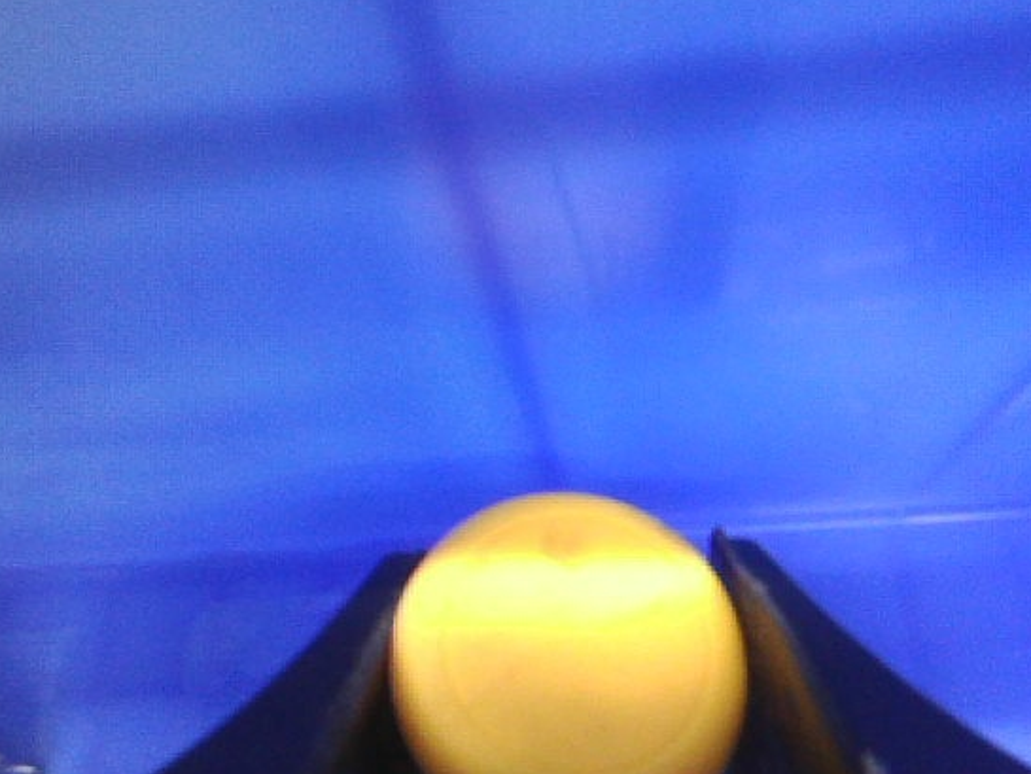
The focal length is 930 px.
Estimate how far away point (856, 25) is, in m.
0.07
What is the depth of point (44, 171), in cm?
7.9
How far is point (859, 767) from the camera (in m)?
0.07
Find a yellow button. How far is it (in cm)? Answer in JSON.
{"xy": [568, 672], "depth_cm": 9.1}
